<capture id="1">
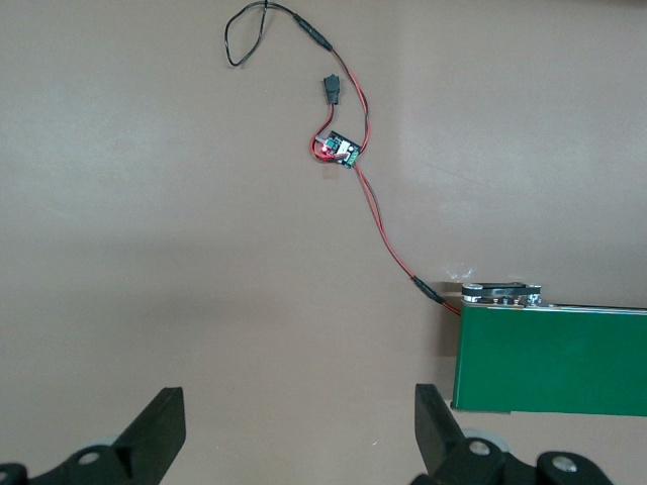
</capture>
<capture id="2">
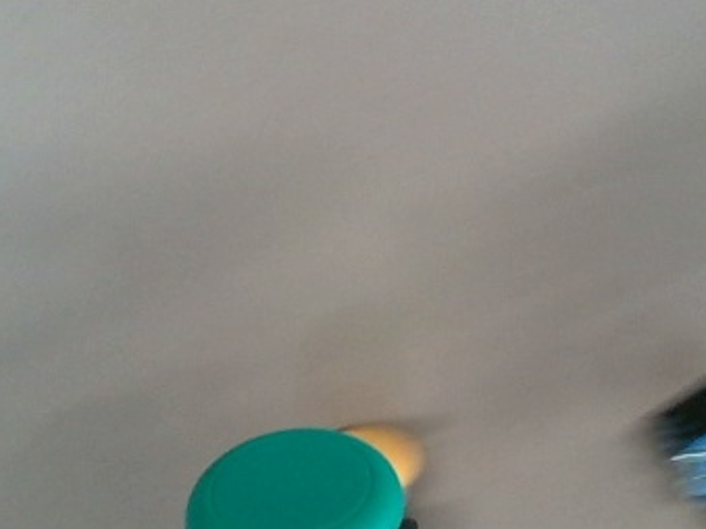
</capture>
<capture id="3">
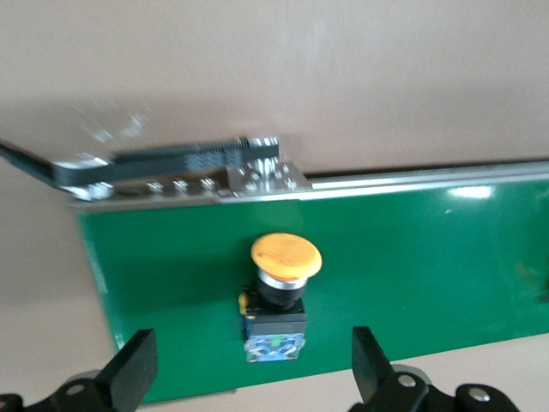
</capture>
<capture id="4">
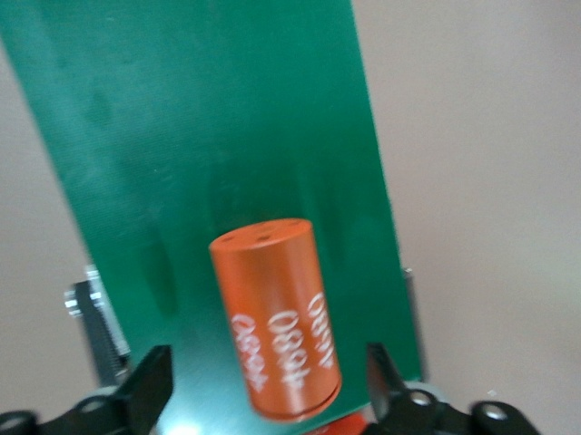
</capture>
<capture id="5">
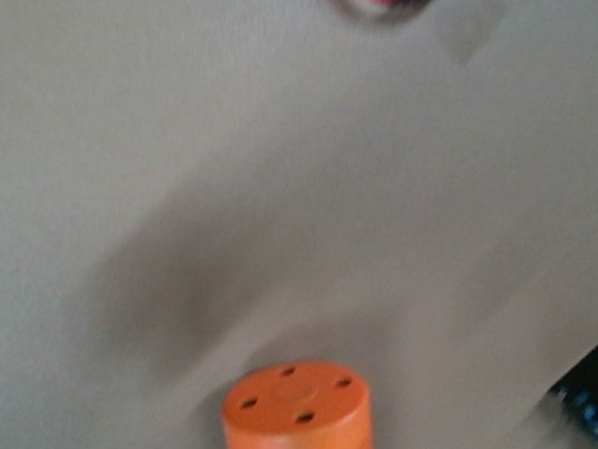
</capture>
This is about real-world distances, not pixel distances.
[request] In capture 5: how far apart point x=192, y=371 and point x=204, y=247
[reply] Just about 0.042 metres.
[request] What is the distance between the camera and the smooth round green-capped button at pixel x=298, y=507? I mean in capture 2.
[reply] Depth: 0.135 metres.
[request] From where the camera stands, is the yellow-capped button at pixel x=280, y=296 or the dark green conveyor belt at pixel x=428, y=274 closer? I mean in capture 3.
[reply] The yellow-capped button, it seems.
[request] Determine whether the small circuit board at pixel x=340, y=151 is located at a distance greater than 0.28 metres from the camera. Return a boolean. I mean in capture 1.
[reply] true
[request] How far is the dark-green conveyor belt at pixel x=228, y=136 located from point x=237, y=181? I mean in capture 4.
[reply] They're about 0.021 metres apart.
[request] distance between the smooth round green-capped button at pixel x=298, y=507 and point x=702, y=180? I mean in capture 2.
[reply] 0.196 metres or so.
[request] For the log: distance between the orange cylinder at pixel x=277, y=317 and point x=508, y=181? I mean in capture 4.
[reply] Best guess: 0.250 metres.
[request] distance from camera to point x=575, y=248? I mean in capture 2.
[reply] The camera is 0.274 metres from point x=575, y=248.
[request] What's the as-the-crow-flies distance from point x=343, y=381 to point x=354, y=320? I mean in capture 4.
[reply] ~0.039 metres
